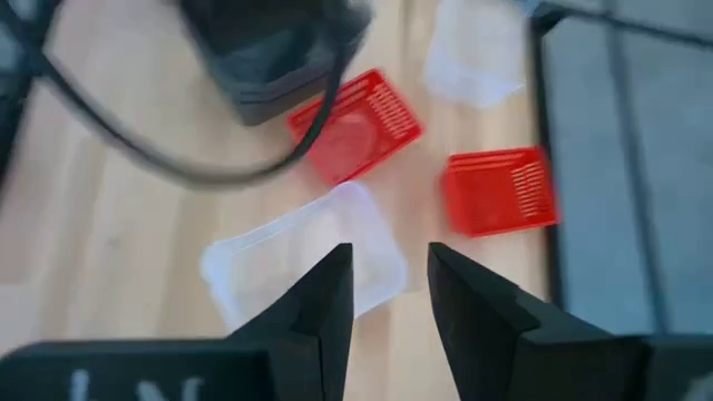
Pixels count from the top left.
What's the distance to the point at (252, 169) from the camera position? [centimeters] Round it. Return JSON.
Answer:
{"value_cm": 49}
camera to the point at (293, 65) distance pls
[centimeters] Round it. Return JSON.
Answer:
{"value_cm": 44}
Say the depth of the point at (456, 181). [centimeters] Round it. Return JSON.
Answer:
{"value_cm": 55}
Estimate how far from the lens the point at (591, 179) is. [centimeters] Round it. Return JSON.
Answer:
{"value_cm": 169}
